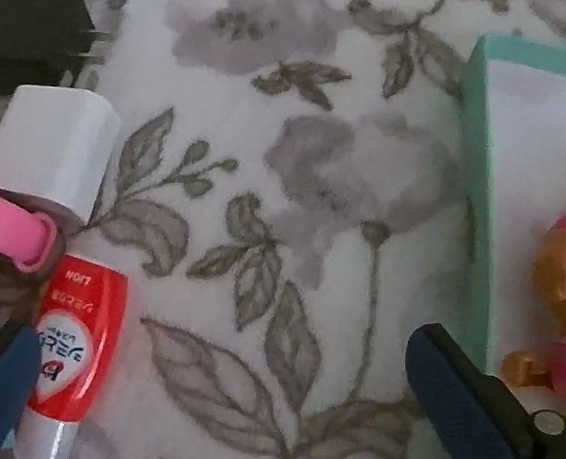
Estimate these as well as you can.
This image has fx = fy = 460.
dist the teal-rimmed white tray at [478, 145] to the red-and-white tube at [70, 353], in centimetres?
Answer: Around 14.4 centimetres.
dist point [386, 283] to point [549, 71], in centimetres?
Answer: Around 10.6 centimetres.
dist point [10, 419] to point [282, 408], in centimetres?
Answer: Around 8.3 centimetres.
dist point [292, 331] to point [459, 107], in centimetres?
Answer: Around 10.7 centimetres.
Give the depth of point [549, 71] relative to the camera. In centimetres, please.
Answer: 15.2 centimetres from the camera.
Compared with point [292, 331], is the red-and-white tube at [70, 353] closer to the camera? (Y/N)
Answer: Y.
